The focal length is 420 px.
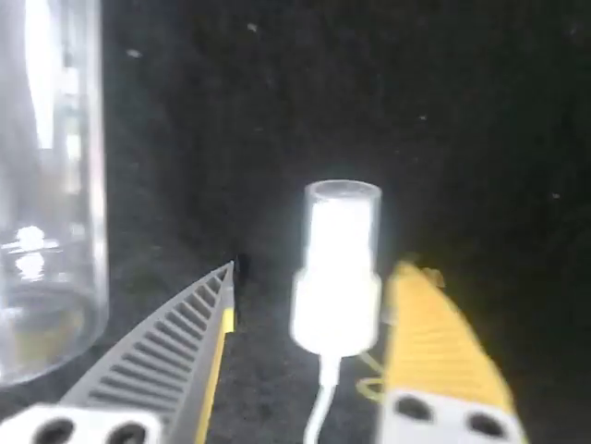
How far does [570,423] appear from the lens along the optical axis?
14.0cm

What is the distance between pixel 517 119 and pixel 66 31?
0.370 feet

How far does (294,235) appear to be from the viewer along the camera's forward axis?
11.5 centimetres

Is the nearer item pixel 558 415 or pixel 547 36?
pixel 547 36

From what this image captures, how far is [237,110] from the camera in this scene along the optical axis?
4.08 inches

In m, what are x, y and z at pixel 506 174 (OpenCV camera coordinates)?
(0.059, -0.011, 0.111)

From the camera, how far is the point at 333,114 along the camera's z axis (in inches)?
4.08

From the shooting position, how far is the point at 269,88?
0.102 metres

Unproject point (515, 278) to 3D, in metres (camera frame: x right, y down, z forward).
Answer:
(0.067, 0.018, 0.122)

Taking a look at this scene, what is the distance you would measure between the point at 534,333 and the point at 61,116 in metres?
0.148

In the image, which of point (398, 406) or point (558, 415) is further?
point (558, 415)

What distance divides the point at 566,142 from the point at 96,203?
125 millimetres

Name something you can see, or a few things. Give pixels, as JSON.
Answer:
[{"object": "clear bottle", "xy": [47, 184]}]

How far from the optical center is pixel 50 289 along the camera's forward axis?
12.3 cm

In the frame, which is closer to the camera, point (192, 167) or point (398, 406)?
point (398, 406)

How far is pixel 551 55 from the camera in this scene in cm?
10.2

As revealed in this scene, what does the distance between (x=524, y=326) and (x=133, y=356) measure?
0.366ft

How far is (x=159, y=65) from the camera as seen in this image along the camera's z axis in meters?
0.101
